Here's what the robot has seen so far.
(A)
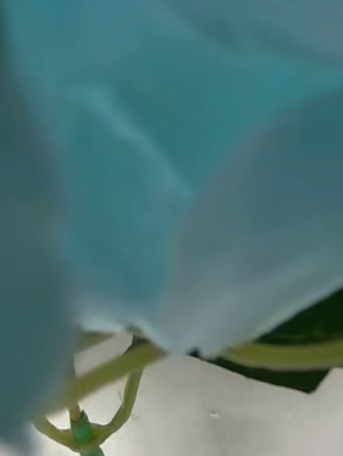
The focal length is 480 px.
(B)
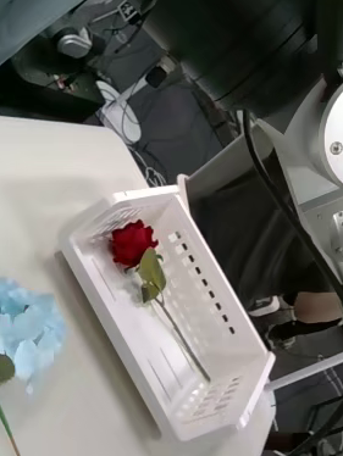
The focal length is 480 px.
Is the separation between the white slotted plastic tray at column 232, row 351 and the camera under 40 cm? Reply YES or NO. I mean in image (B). NO
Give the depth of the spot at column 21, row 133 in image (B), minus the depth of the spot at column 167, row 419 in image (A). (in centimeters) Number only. 64.0
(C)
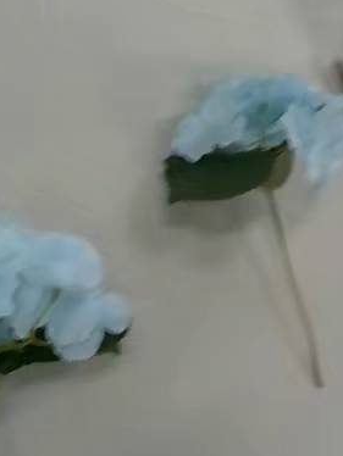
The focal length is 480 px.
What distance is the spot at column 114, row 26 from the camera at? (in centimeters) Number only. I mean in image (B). 303.8
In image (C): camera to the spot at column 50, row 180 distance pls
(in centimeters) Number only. 35.0
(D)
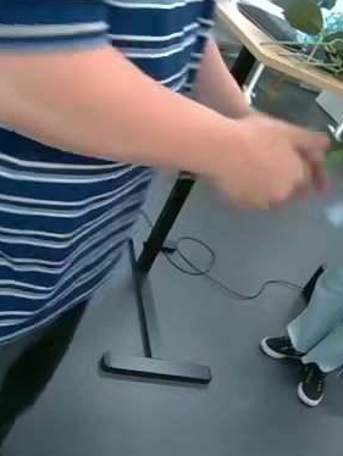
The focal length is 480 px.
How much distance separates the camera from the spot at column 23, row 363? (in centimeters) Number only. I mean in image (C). 28.1
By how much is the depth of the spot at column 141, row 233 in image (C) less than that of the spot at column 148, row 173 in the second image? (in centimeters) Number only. 252.1
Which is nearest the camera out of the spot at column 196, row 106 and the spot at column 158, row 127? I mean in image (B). spot at column 158, row 127
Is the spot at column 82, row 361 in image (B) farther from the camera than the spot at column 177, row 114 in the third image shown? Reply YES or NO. YES
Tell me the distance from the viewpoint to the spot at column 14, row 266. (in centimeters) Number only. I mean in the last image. 43.1
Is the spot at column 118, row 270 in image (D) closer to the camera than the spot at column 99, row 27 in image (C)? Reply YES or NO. NO
